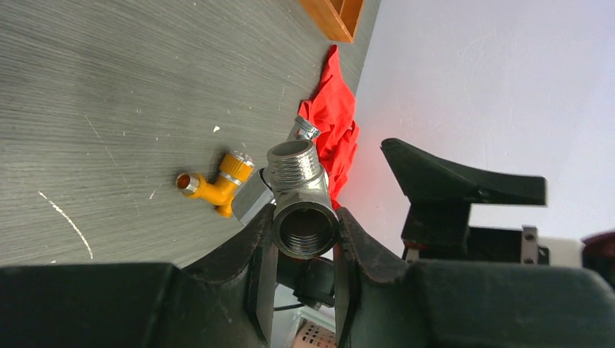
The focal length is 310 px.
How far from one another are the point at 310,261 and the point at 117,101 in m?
0.429

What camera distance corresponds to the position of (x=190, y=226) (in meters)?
0.374

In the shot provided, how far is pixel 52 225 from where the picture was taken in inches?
9.11

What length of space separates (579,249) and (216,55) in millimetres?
353

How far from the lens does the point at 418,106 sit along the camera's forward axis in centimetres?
77.8

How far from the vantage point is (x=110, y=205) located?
0.270 metres

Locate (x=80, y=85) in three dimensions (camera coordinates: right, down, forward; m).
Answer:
(-0.162, -0.065, 0.222)

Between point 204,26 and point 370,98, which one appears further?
point 370,98

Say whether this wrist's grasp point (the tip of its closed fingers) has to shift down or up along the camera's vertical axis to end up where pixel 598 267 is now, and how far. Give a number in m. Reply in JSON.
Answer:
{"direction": "down", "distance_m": 0.038}

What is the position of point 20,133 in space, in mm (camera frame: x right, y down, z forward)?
(-183, -28, 198)

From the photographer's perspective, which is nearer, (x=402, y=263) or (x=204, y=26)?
(x=402, y=263)

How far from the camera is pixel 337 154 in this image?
2.239 feet

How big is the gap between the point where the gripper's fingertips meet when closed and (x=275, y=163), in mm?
37

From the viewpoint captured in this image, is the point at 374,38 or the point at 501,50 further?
the point at 374,38

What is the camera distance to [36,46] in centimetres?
19.4

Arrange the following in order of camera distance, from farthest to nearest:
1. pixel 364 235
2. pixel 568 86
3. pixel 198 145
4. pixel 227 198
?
pixel 568 86 > pixel 227 198 > pixel 198 145 > pixel 364 235

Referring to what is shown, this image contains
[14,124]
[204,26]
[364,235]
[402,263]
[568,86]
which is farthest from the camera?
[568,86]

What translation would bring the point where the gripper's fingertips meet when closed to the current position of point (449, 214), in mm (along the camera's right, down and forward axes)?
(116, 13, 100)

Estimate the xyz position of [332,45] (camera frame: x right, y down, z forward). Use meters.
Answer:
(0.048, -0.249, 0.595)

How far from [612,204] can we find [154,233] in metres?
0.857

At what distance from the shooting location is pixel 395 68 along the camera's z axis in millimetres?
794

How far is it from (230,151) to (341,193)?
0.506 metres

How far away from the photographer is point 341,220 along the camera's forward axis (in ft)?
0.393

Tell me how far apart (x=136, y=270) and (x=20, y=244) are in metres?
0.259

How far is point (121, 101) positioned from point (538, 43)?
0.817m

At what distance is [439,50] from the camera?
75.4 cm

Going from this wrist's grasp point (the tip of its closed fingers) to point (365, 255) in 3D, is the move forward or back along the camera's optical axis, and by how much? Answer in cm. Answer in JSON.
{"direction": "back", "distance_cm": 6.3}
